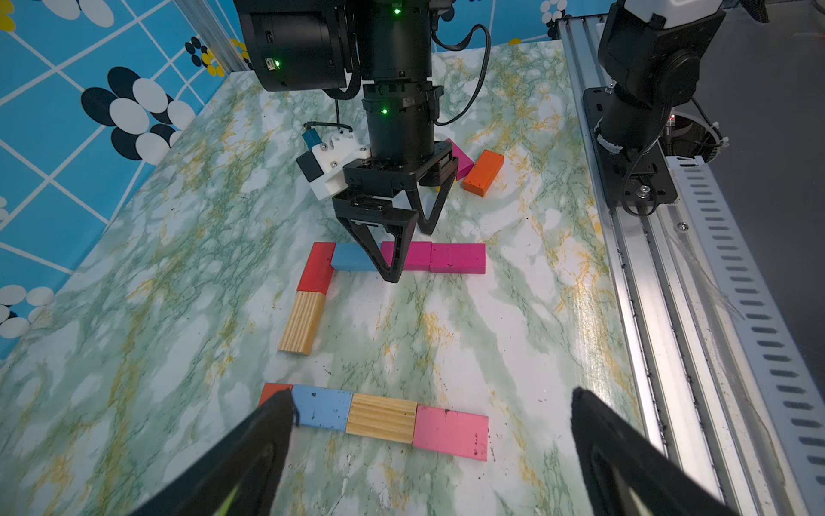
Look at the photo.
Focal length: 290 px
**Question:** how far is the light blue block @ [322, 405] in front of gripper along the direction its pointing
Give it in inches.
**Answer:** 4.2 inches

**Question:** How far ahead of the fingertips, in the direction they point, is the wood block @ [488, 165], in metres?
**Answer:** 0.313 metres

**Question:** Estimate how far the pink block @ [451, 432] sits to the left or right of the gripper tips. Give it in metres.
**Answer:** right: 0.021 metres

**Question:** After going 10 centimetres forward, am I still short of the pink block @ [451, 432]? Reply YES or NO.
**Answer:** NO

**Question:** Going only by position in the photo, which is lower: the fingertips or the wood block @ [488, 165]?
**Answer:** the fingertips

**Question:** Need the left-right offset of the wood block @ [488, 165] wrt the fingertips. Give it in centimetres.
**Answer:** right: 8.1 centimetres

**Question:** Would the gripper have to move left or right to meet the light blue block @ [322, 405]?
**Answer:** left

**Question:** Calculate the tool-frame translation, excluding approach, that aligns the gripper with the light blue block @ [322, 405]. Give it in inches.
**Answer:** left: 3.6 inches, down: 6.0 inches

